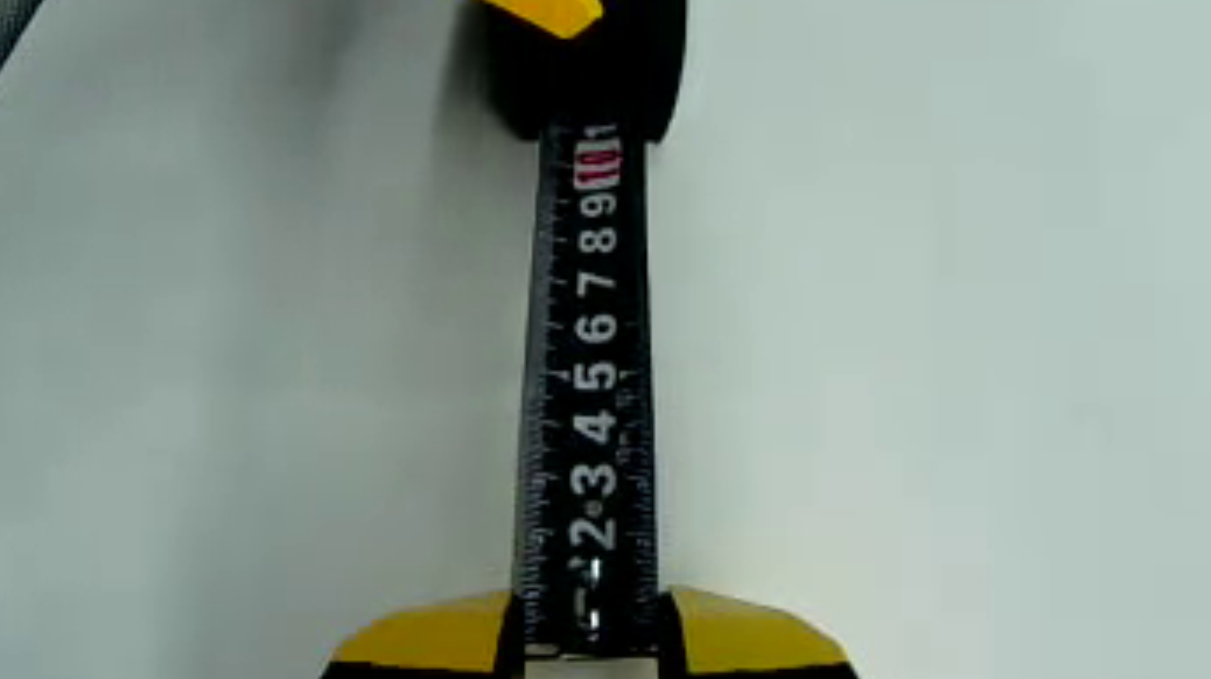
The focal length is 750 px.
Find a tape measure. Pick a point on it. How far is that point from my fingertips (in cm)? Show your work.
Where the fingertips would meet: at (588, 586), depth ≈ 12.5 cm
Tape measure: at (589, 386), depth ≈ 13.2 cm
Ahead = object depth - fingertip depth = 13.2 - 12.5 = 0.7 cm
Right of the fingertips ≈ 0.0 cm
Down from the fingertips ≈ -3.7 cm
Total distance = sqrt(ahead^2 + right^2 + down^2) = sqrt(0.7^2 + 0.0^2 + (-3.7)^2) = 3.8 cm
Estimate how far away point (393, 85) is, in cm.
19.9
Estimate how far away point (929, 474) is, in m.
0.131
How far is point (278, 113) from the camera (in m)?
0.200
